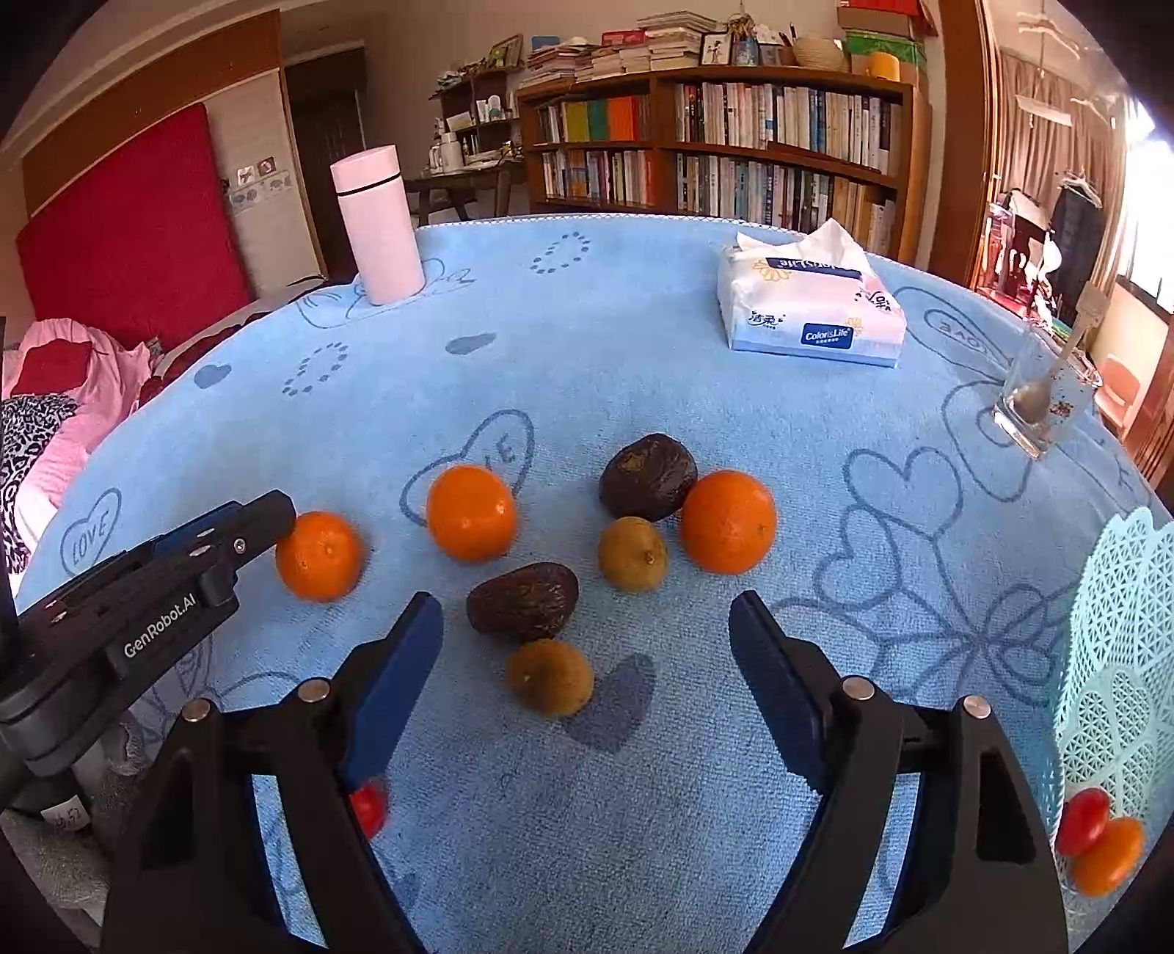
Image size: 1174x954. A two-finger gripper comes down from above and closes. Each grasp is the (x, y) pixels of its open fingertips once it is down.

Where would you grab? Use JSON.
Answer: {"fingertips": [[471, 682], [622, 611]]}

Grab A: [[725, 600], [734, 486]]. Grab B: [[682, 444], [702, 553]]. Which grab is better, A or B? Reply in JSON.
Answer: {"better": "A", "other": "finger_hits_object"}

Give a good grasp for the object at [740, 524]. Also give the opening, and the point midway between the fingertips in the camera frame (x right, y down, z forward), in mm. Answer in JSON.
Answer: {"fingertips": [[727, 632], [744, 468]], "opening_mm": 79, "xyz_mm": [61, 23, 168]}

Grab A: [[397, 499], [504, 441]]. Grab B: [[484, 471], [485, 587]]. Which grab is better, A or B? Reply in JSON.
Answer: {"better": "B", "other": "misses"}

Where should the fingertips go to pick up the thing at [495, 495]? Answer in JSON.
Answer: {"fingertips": [[412, 553], [538, 497]]}

